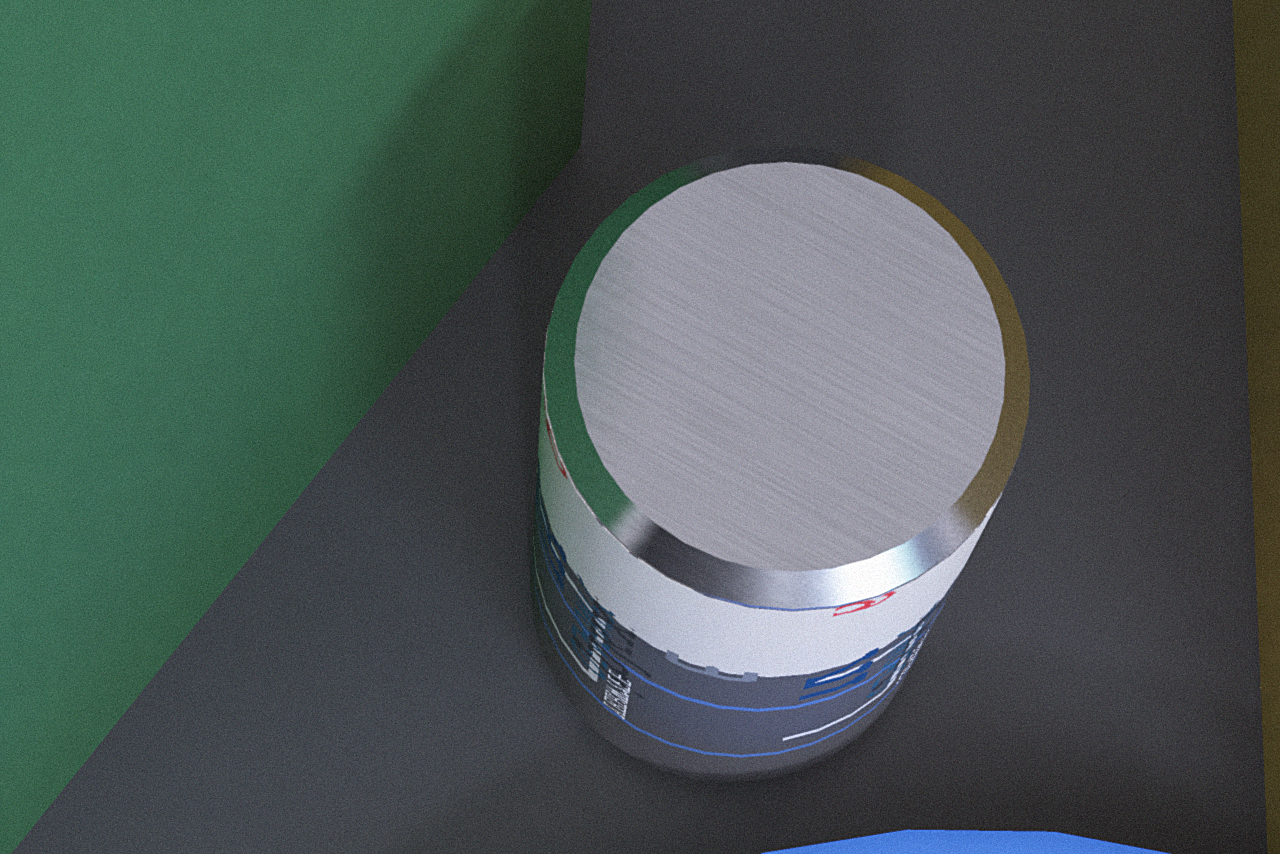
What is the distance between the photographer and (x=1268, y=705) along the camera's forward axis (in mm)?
560

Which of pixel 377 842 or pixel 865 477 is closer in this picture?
pixel 865 477

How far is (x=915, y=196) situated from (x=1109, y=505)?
13.0 cm

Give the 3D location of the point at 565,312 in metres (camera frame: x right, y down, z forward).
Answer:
(-0.010, -0.015, 0.453)

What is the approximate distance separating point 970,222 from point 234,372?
15.9 centimetres

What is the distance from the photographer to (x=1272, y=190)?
0.568m

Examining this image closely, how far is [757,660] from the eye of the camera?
472 mm

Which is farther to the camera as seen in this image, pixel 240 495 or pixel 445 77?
pixel 240 495

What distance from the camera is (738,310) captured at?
17.80 inches

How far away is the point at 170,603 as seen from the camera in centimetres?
53.7

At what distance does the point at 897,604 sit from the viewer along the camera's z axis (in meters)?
0.457

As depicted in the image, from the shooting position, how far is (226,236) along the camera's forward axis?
1.446 feet

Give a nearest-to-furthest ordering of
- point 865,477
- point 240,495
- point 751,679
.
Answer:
point 865,477 < point 751,679 < point 240,495

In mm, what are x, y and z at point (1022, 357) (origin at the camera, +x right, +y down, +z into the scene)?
(52, -9, 455)

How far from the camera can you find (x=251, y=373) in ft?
1.619

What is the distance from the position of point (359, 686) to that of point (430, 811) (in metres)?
0.024

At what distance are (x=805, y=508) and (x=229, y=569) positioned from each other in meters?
0.145

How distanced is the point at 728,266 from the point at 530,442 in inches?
4.93

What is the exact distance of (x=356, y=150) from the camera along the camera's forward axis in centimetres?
46.9

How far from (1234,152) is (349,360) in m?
0.166

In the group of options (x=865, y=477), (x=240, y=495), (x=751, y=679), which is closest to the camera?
(x=865, y=477)

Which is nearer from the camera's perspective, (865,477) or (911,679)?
(865,477)

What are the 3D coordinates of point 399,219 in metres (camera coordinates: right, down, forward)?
(-0.037, -0.032, 0.513)
